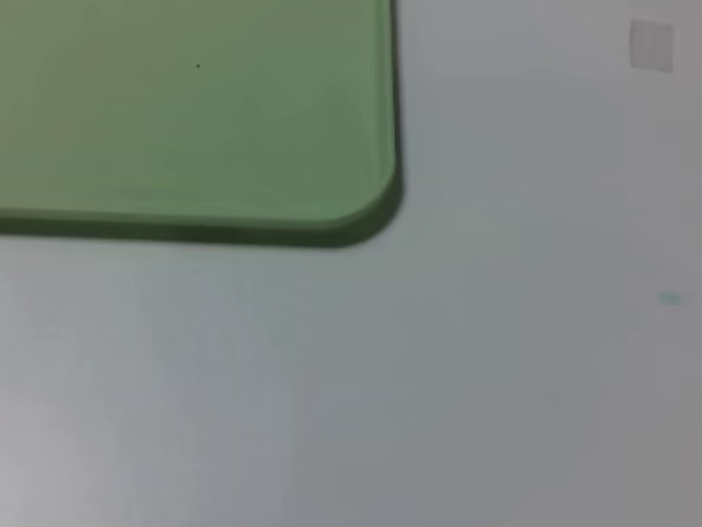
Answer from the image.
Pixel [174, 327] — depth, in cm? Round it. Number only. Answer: 38
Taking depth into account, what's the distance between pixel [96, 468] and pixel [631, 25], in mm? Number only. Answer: 315
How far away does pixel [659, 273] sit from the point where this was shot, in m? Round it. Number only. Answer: 0.41
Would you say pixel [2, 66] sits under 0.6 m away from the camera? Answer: Yes.
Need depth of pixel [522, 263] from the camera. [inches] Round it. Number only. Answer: 16
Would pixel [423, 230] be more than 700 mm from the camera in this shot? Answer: No.
